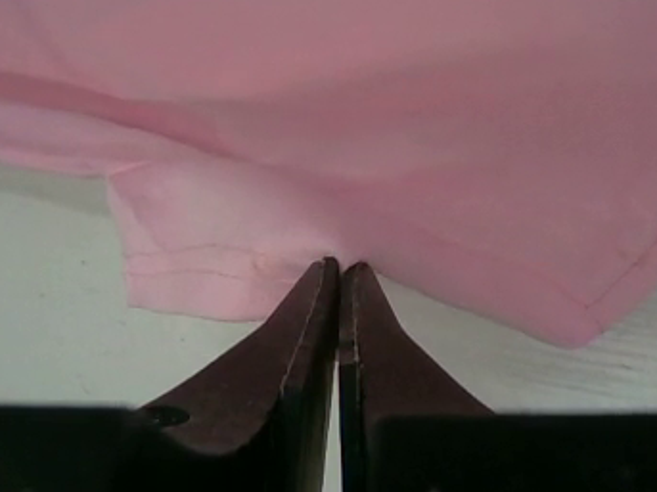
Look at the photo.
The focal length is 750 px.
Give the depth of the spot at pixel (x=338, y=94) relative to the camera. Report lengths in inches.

About 12.3 in

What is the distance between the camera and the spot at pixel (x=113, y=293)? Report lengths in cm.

About 38.8 cm

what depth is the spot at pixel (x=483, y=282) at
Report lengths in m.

About 0.294 m

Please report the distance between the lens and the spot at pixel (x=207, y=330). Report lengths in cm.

About 36.2 cm

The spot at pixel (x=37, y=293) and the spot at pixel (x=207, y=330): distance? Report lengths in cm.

About 11.4 cm

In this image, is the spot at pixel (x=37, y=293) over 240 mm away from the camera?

Yes

